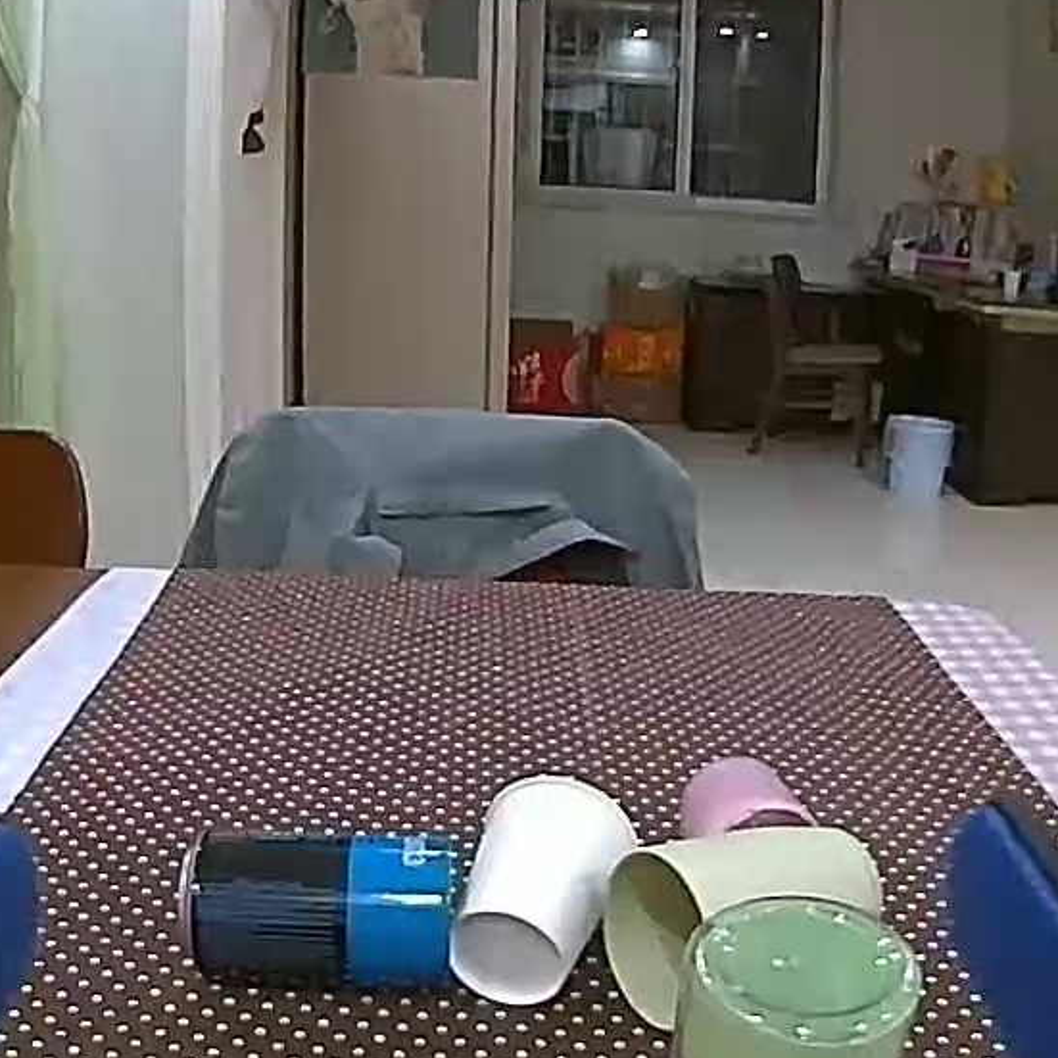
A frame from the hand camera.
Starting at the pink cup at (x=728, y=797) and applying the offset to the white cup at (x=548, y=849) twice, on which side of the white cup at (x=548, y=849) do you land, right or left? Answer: left
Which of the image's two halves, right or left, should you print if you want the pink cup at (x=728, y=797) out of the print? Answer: left
